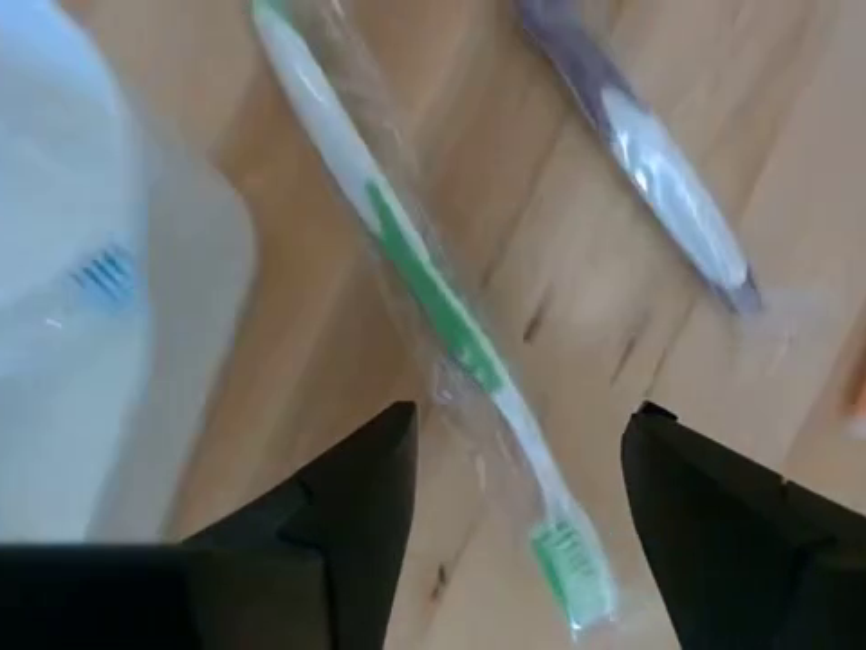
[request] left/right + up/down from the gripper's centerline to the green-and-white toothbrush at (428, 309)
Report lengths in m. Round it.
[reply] 0.02 m left, 0.01 m up.
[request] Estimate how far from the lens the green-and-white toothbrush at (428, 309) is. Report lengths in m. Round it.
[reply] 0.15 m.
